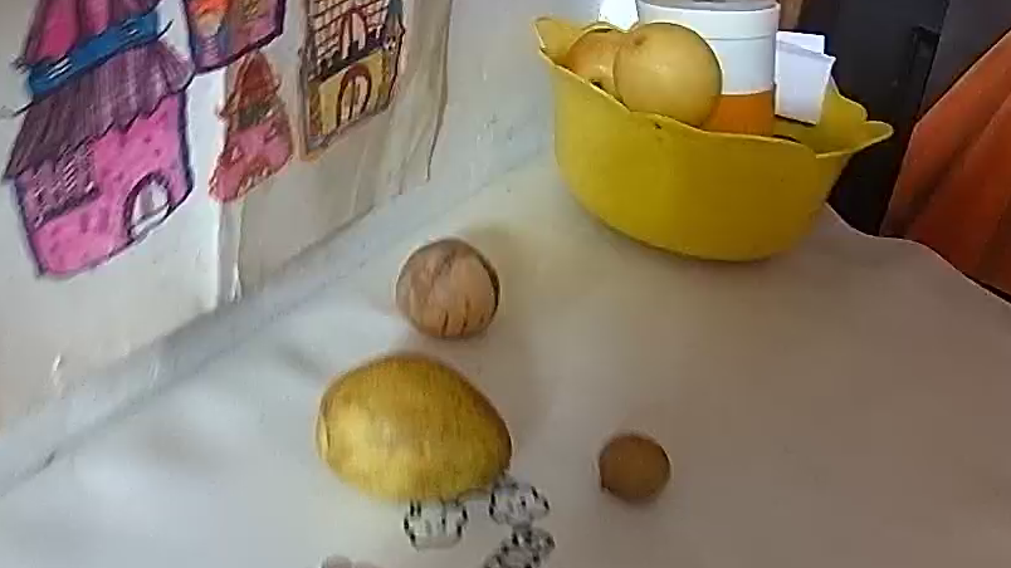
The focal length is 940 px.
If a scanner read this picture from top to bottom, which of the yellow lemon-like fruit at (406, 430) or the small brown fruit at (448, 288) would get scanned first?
the small brown fruit
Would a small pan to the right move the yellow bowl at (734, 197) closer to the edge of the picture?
no
